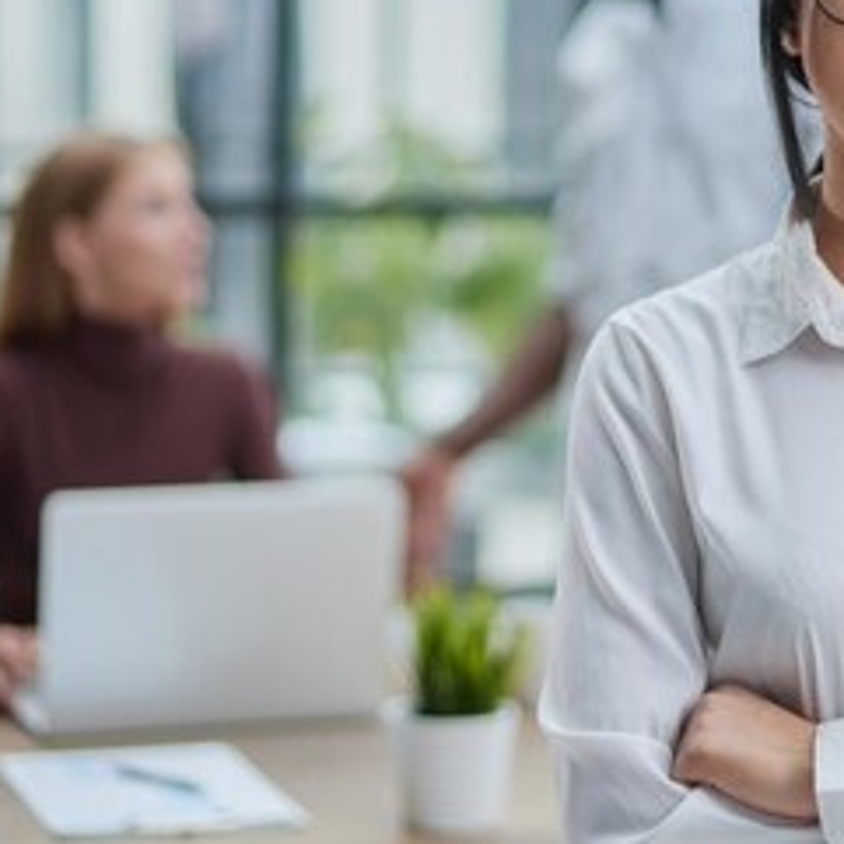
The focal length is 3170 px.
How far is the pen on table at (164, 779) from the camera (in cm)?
305.4
